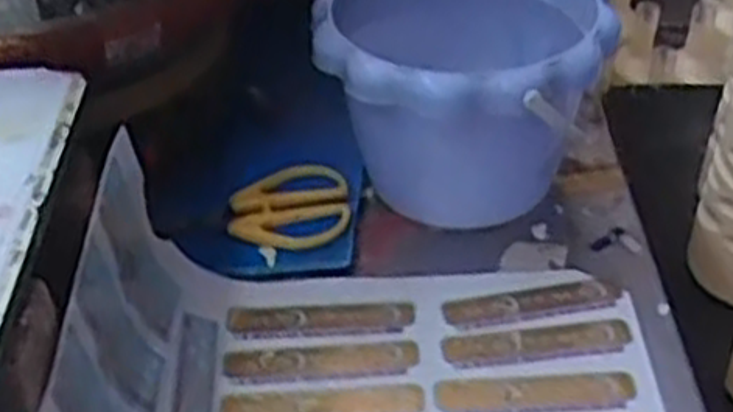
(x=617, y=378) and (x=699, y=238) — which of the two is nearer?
(x=617, y=378)

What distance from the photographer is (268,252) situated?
1.950 feet

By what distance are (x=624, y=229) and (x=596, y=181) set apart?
4.7 cm

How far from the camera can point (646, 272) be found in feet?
1.893

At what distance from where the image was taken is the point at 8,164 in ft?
1.453

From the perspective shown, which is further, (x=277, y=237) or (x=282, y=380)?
(x=277, y=237)

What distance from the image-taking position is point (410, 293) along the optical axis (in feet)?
1.872

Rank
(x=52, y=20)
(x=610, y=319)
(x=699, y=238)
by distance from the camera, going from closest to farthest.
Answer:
(x=52, y=20) < (x=610, y=319) < (x=699, y=238)

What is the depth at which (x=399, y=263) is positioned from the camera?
0.588m

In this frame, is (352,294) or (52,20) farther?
(352,294)

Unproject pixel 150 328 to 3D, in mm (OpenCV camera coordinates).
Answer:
(-101, 58, 525)

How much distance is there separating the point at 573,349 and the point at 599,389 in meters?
0.029

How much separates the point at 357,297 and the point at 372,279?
0.64 inches

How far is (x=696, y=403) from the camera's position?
19.99 inches

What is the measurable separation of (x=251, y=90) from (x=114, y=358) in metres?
0.264

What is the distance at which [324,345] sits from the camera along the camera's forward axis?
0.545 m

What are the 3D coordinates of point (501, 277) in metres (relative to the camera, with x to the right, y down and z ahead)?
(0.071, 0.037, 0.576)

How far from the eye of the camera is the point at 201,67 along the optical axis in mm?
602

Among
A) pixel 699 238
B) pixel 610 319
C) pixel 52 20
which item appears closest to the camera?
pixel 52 20

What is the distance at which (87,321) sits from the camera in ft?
1.484

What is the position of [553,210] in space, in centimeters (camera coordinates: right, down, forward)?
(10.5, 0.3, 62.0)

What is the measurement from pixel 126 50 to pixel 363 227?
16.1cm

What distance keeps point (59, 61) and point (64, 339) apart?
0.454ft
